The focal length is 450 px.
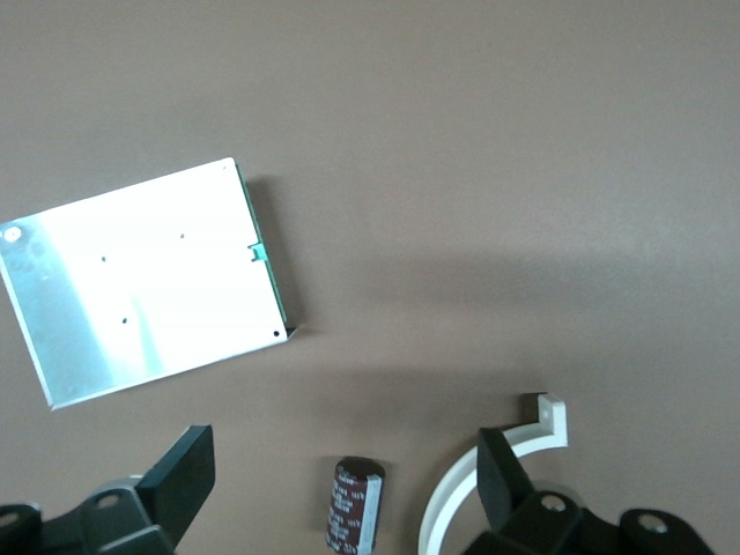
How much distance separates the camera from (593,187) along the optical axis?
10.81 inches

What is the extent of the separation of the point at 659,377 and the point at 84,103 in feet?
1.275

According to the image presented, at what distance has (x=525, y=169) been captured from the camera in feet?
0.893

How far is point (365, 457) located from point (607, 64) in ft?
0.930

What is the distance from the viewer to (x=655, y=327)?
281 millimetres

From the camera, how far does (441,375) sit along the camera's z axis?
0.910ft

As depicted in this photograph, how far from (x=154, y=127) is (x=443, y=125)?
0.561 feet

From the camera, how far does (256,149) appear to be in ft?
0.870

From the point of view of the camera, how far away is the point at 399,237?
0.891ft

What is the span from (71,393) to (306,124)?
19.5 centimetres

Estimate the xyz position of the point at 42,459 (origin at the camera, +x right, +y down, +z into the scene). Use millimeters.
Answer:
(-202, 108, 270)

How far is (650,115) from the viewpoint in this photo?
0.273m

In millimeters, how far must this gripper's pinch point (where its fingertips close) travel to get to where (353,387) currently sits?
111

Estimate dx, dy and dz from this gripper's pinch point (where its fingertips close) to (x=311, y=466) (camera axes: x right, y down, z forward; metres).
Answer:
(-0.028, 0.052, 0.113)

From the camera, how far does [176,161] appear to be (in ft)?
0.865

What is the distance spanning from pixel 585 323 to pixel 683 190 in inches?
4.05

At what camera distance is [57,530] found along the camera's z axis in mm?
102

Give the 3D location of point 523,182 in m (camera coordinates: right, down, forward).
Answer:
(0.091, -0.061, 0.273)

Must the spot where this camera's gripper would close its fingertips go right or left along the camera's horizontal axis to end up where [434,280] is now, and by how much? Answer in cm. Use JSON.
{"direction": "right", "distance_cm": 4.7}

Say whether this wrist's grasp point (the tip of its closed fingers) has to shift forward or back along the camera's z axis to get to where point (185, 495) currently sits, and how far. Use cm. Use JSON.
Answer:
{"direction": "back", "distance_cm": 3.6}

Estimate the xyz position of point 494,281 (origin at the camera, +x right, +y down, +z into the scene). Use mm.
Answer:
(74, -1, 275)

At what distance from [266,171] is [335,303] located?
8.9 cm
